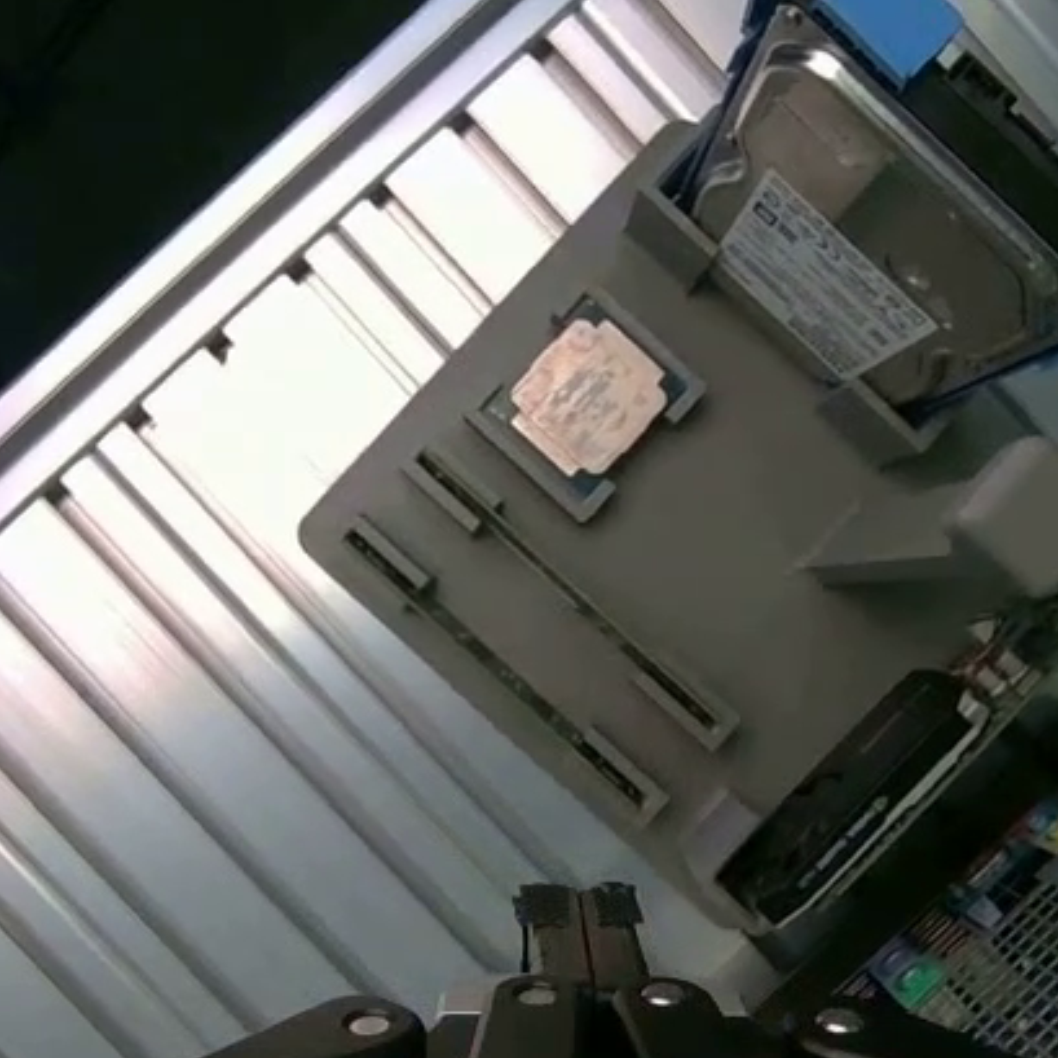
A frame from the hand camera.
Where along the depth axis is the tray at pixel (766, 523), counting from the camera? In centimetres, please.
Close to 36.3 cm.
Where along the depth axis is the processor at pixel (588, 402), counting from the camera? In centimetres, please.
Close to 34.8 cm.
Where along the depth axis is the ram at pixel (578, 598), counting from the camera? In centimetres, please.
Close to 35.0 cm.
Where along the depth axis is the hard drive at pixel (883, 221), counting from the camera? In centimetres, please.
Close to 24.8 cm.
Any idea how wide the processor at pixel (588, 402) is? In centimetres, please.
Just about 4.9 cm.
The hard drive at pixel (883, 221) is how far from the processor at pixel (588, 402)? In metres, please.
Around 0.123 m, point to point.
